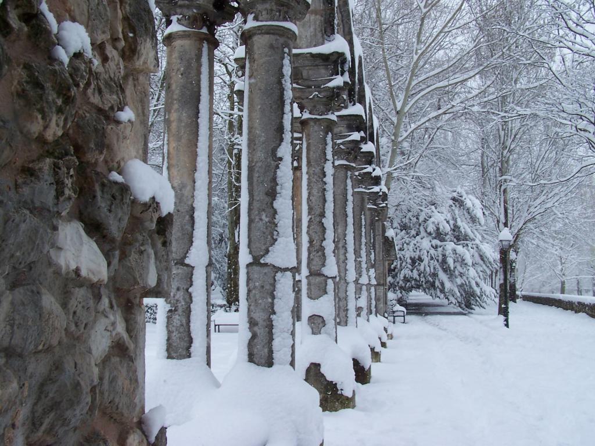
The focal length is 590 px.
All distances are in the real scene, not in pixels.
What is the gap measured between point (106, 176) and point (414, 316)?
2473 cm

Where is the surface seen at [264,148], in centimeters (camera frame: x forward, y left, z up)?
(486, 27, 61)

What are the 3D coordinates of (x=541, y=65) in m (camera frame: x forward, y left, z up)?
(14.70, -6.06, 3.91)

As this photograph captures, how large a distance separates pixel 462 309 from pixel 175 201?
2206 cm

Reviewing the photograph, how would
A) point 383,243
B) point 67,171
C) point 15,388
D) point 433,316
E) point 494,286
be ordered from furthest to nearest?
point 494,286 → point 433,316 → point 383,243 → point 67,171 → point 15,388

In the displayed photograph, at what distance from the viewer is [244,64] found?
566 cm

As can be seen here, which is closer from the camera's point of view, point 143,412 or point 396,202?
point 143,412

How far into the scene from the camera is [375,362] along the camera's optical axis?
1142cm

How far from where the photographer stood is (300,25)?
292 inches

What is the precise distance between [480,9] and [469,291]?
11.2 meters

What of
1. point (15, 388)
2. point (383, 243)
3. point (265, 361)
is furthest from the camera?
point (383, 243)

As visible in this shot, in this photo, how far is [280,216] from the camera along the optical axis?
15.9 feet

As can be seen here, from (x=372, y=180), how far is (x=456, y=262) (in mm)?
12292

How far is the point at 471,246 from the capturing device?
988 inches

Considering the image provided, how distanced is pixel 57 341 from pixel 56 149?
482 mm

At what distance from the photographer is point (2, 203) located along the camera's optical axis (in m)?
1.26

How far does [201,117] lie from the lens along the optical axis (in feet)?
16.7

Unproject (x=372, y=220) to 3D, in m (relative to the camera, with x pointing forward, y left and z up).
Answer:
(17.84, -2.27, 0.06)

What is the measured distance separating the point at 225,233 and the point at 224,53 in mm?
12286

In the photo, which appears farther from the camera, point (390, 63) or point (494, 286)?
point (494, 286)

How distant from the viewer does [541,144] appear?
24.6 m

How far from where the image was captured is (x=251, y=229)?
16.0 feet

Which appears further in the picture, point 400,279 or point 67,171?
point 400,279
